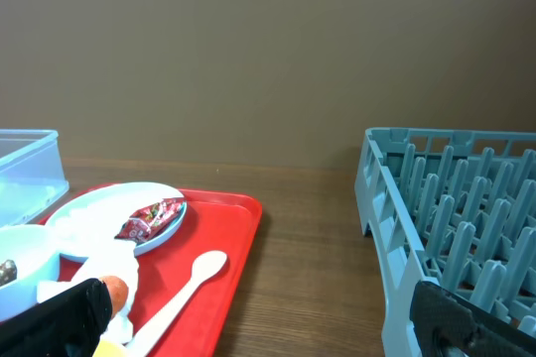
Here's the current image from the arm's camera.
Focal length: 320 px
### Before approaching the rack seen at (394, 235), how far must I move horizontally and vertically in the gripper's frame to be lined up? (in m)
0.124 meters right / 0.099 meters down

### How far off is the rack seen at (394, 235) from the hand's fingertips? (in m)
approx 0.236 meters

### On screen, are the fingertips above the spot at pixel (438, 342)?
yes

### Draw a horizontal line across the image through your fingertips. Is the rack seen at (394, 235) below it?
no

